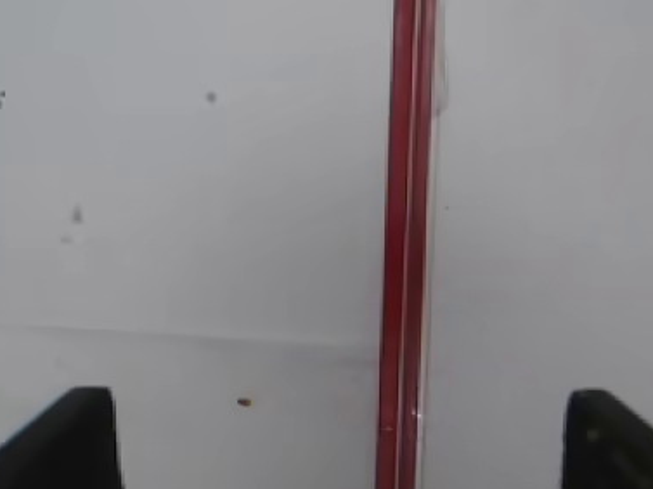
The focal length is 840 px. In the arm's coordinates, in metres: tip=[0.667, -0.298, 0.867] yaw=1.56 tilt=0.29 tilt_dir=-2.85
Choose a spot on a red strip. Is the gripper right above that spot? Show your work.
Red strip: at (411, 283)
Spot straight below the gripper: (372, 311)
Offset right in the image ≈ 0.010 m
Offset up in the image ≈ 0.007 m
Image right, in the arm's axes = (cos(yaw), sin(yaw)) = (cos(1.56), sin(1.56)) = (0.011, 1.000)
Image up, in the arm's axes = (-sin(yaw), cos(yaw)) = (-1.000, 0.011)
Move = offset right · image right + offset up · image up = 0.010 · (0.011, 1.000) + 0.007 · (-1.000, 0.011) = (-0.007, 0.010) m
New position = tip + move = (0.667, -0.298) + (-0.007, 0.010) = (0.660, -0.288) m
Length of the move = √((-0.007)² + 0.010²) = 0.012 m
Lined up (within 0.02 m)? 0.012 < 0.02, so yes
